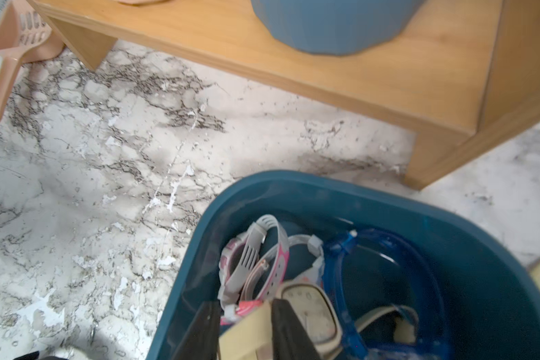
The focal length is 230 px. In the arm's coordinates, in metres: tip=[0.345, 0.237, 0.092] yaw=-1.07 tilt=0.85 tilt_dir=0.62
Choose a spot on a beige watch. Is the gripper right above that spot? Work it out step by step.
Beige watch: pixel (317, 315)
Spot straight below the gripper: (248, 305)
Offset right in the image ≈ 0.039 m
Offset up in the image ≈ -0.003 m
Image right, in the arm's axes = (cos(yaw), sin(yaw)) = (cos(-1.07), sin(-1.07)) = (0.480, -0.877)
Image up, in the arm's axes = (-sin(yaw), cos(yaw)) = (0.877, 0.480)
Move = offset right × image right + offset up × image up = 0.039 × (0.480, -0.877) + (-0.003) × (0.877, 0.480) = (0.016, -0.036) m
Goal = tip + move = (0.345, 0.237) + (0.016, -0.036) = (0.361, 0.201) m
Distance to move = √(0.016² + (-0.036)²) = 0.039 m
Lined up (within 0.02 m)? 0.039 ≥ 0.02, so no
